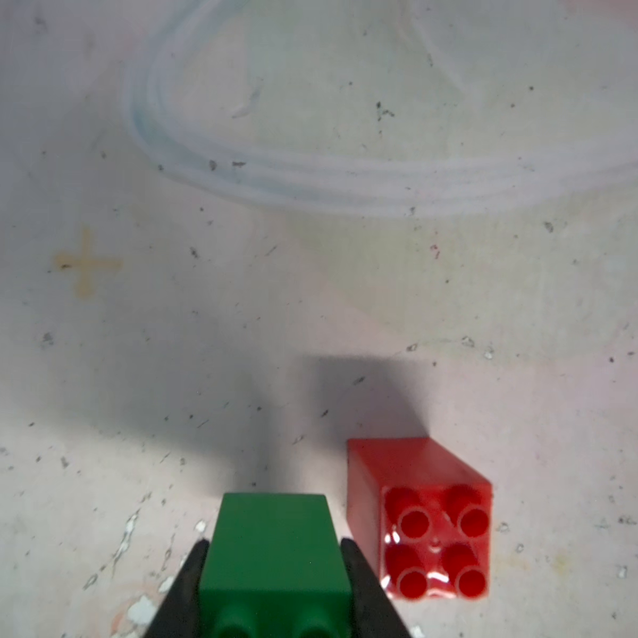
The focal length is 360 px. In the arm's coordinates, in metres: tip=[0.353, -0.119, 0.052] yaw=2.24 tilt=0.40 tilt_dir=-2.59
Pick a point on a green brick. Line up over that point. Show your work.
Green brick: at (275, 552)
Where the gripper would land: (274, 544)
Error right in the image ~ 0.000 m
Error up in the image ~ 0.008 m, ignoring height (the point only appears below the landing spot because of the viewpoint)
Image right, in the arm's axes = (cos(yaw), sin(yaw)) = (cos(2.24), sin(2.24)) = (-0.620, 0.784)
Image up, in the arm's axes = (-sin(yaw), cos(yaw)) = (-0.784, -0.620)
Move = error right * image right + error up * image up = 0.000 * (-0.620, 0.784) + 0.008 * (-0.784, -0.620) = (-0.006, -0.005) m
Target = tip + move = (0.353, -0.119) + (-0.006, -0.005) = (0.347, -0.124) m
Distance to move = sqrt((-0.006)**2 + (-0.005)**2) = 0.008 m
Lined up already (within 0.02 m)? 0.008 < 0.02, so yes
